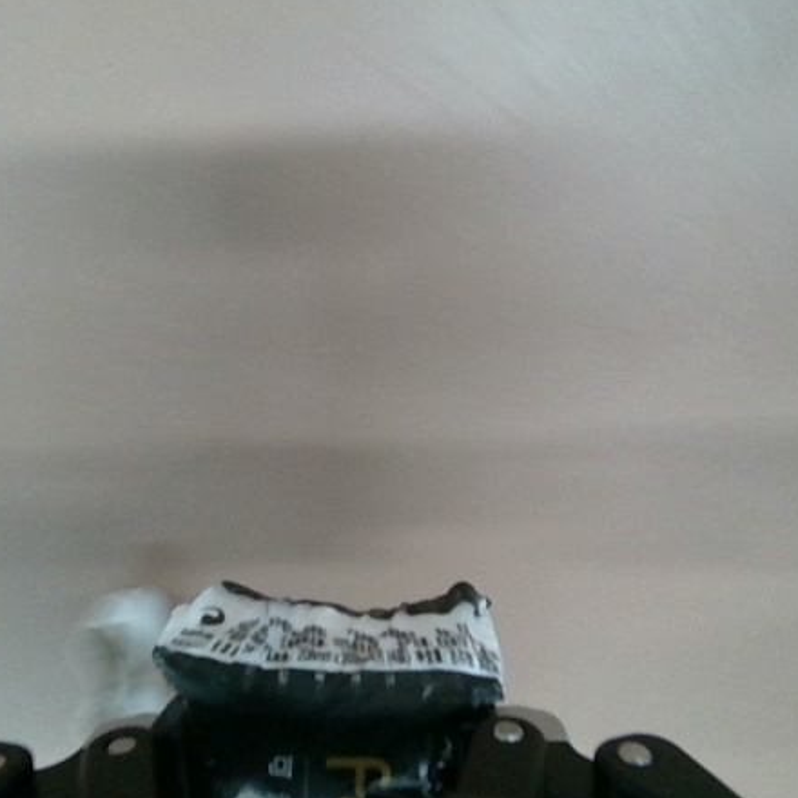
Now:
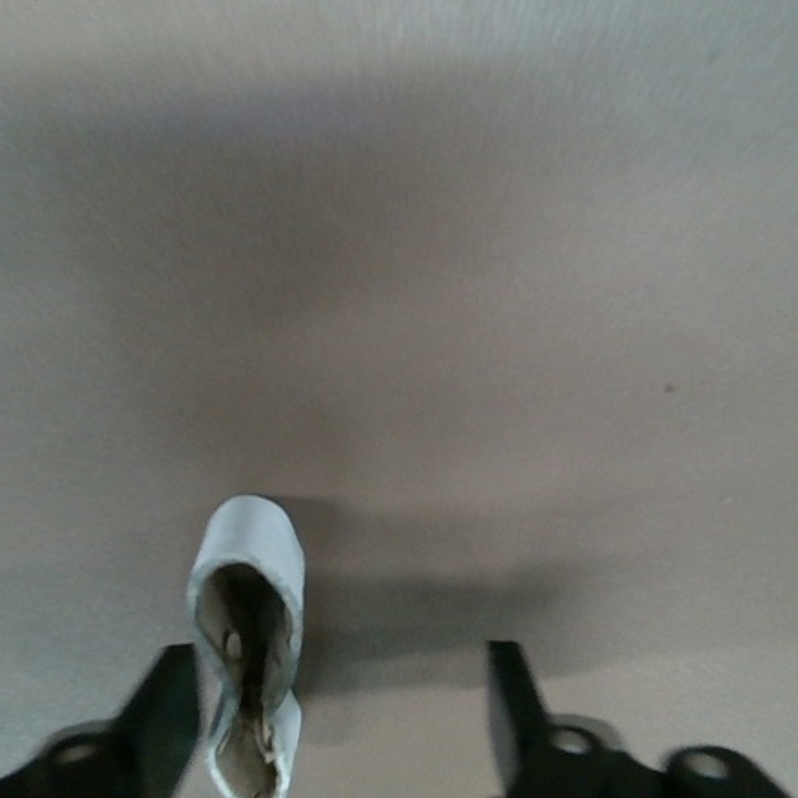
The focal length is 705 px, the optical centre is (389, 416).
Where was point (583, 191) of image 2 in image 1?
[300, 472]
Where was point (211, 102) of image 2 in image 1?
[139, 419]
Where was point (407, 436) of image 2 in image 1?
[223, 564]
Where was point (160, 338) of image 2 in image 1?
[110, 506]
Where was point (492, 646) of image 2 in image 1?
on the gripper
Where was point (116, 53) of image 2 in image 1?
[102, 397]
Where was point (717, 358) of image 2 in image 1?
[370, 550]
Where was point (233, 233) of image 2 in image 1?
[145, 469]
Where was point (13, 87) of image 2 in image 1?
[58, 404]
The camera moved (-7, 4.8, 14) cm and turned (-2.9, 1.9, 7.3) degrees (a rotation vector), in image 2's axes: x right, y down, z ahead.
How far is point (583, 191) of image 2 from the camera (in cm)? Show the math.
In image 1: (300, 472)
Lens distortion: small
Corrected for the turn = (300, 472) rotated by (2.9, -1.9, -7.3) degrees = (282, 449)
Shift in x = 282 - 583 = -301 px
Pixels from centre = 282 - 389 = -107 px
Depth = (focal length · move right - pixels from centre · move ahead) / shift = (705 · (-7) - (-107) · 14) / (-301) = (-4935 - (-1498)) / (-301) = -3437 / (-301) = 11.4 cm
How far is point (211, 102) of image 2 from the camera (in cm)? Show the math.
In image 1: (139, 419)
Lens distortion: small
Corrected for the turn = (139, 419) rotated by (2.9, -1.9, -7.3) degrees = (113, 417)
Shift in y = 417 - 102 = 315 px
Pixels from centre = 417 - 416 = 1 px
Depth = (focal length · move down - pixels from centre · move ahead) / shift = (705 · 4.8 - 1 · 14) / 315 = (3384 - 14) / 315 = 3370 / 315 = 10.7 cm
